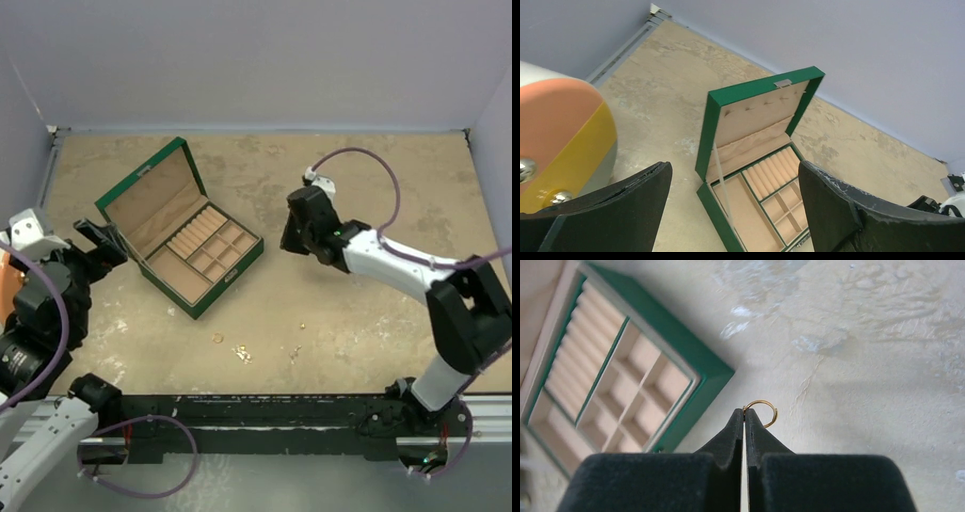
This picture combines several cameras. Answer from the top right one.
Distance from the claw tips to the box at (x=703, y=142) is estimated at 19.1 cm.
